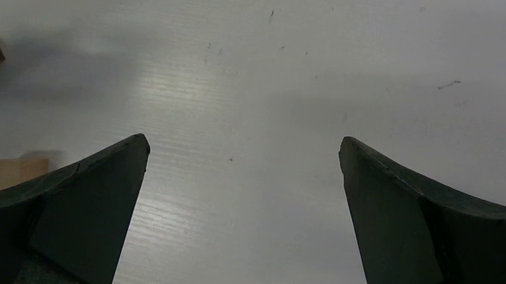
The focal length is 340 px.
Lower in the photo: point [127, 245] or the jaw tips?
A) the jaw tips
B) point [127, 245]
B
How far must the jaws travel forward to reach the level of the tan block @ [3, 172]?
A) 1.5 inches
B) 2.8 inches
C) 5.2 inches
A
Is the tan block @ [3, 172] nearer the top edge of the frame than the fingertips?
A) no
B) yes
A
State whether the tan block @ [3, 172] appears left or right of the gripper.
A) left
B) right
A
